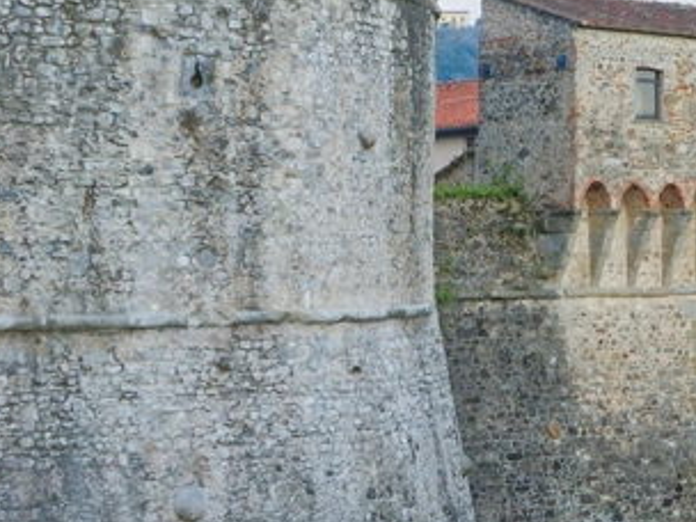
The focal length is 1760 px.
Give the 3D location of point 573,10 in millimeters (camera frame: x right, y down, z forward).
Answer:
(3601, -4037, 28003)

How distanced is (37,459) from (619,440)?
13.5 m

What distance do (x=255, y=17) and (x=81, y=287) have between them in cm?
320

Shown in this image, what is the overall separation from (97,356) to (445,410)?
4.92 m

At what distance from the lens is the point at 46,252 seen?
16.9 metres

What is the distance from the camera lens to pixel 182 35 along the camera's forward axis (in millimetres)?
17407

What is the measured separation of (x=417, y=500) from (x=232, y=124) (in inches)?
179

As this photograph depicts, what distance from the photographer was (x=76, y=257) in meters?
17.0

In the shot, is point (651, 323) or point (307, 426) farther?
point (651, 323)

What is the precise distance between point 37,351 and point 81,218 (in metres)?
1.28

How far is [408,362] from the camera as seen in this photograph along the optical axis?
64.5 feet

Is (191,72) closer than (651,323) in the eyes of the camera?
Yes

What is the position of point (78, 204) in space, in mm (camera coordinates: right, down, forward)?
(-2463, -534, 17009)

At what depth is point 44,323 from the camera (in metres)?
16.8

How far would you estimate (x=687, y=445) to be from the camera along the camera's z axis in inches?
1135

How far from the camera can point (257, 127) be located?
17818 millimetres

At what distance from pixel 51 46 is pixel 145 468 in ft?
13.2

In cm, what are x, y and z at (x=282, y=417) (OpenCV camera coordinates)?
(-62, 154, 1779)

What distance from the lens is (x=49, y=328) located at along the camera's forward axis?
663 inches

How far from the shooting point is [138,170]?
56.4ft
